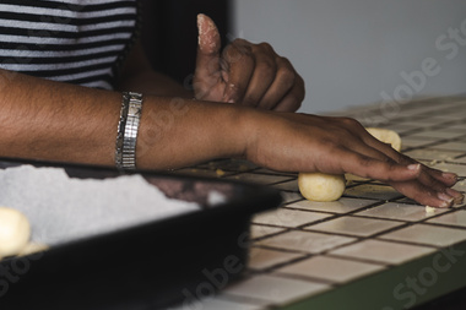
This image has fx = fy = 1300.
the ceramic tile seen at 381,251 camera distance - 0.954 m
